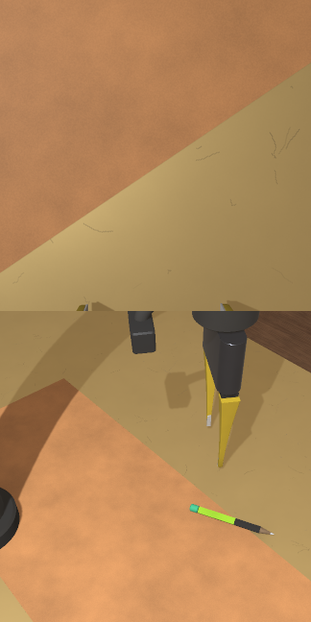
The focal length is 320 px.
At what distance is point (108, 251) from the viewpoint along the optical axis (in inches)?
6.71

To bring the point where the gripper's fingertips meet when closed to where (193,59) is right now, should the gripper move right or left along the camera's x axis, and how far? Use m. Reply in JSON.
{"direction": "right", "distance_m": 0.021}

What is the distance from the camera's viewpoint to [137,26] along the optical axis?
0.168 m

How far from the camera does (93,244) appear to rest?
170mm

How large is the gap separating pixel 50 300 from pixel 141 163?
0.089m

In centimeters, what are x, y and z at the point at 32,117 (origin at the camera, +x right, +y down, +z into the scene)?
(-6.6, -2.0, 16.6)

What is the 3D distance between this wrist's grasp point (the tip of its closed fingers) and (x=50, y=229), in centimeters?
6.8

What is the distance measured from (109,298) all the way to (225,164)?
96mm

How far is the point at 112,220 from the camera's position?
0.558 feet

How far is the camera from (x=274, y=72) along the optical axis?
0.172m

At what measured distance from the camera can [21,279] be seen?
16.8 cm

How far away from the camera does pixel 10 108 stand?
0.165m

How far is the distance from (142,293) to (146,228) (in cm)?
3.5

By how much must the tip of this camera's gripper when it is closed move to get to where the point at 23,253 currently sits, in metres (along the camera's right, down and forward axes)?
(-0.071, -0.026, 0.003)

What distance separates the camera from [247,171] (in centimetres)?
17.3

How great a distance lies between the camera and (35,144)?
16.6 centimetres

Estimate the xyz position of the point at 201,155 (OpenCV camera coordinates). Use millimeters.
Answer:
(25, 0, 172)

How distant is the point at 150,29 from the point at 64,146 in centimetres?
7.7

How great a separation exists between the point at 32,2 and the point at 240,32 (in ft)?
0.364

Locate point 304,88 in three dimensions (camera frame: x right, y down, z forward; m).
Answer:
(0.080, -0.036, 0.174)

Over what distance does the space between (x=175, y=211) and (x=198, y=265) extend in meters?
0.032
